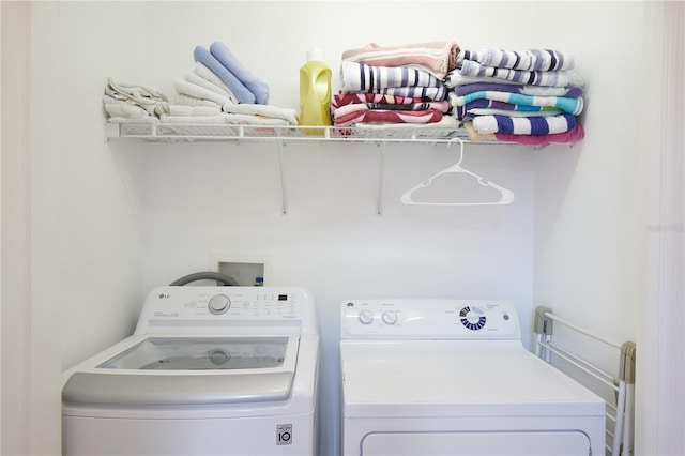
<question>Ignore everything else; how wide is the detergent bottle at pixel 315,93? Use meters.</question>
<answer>0.11 meters.</answer>
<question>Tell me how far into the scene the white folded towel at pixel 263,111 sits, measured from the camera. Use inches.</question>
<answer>56 inches.</answer>
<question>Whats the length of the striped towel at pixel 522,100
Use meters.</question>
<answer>0.46 meters.</answer>
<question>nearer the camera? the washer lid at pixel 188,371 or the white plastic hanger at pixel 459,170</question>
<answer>The washer lid.</answer>
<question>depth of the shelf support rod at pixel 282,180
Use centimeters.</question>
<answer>167 centimeters.</answer>
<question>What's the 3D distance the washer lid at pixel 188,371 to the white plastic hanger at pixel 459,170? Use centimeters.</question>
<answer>109 centimeters.</answer>
